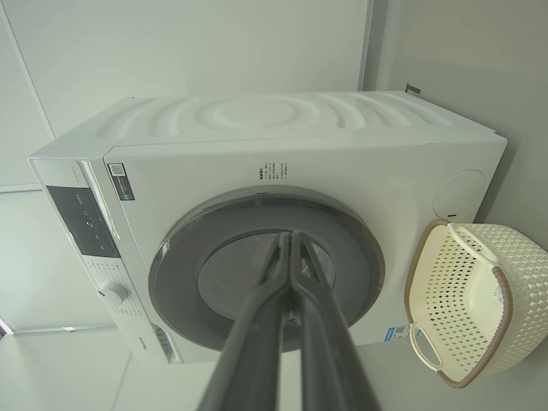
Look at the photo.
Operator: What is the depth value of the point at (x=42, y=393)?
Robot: Approx. 1.205 meters
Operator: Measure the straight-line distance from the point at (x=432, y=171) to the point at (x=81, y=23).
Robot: Approx. 1.011 meters
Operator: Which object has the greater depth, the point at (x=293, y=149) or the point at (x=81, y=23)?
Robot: The point at (x=81, y=23)
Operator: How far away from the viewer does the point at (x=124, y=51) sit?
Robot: Approx. 0.857 meters
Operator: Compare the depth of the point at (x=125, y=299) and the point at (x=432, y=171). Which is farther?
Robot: The point at (x=125, y=299)
